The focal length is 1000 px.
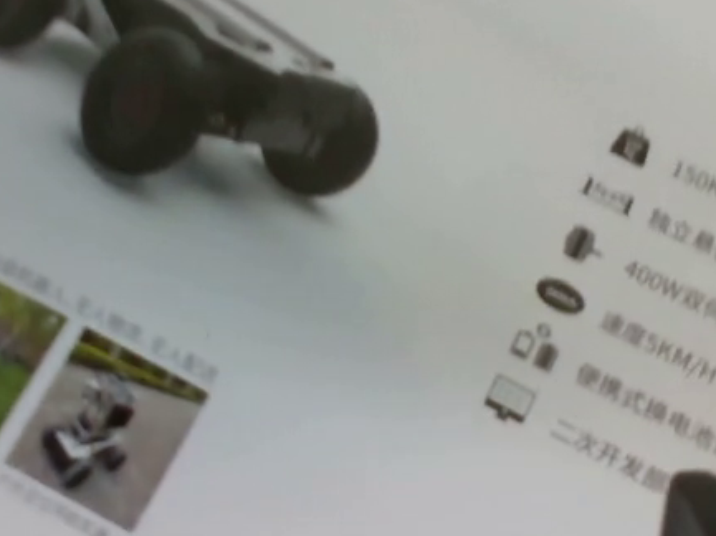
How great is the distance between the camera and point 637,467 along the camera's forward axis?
17.0cm

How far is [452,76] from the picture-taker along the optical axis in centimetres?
19.0

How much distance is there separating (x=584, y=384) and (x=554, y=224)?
0.096 ft

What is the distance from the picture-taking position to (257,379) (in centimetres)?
16.9

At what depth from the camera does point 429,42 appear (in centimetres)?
19.1

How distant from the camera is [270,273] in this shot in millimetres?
176

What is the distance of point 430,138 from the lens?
18.6 cm

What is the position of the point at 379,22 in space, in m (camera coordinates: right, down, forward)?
(0.004, -0.047, 0.192)

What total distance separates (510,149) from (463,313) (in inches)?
1.29

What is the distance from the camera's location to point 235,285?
17.5cm

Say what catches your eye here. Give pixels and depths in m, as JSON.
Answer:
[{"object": "printed page", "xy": [372, 354], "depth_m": 0.173}]

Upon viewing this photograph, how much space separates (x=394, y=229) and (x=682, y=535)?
0.085 meters

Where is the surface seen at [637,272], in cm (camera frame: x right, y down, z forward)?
(4.9, 0.1, 18.0)

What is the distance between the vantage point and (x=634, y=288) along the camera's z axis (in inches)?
7.04

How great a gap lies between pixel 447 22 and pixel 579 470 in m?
0.087
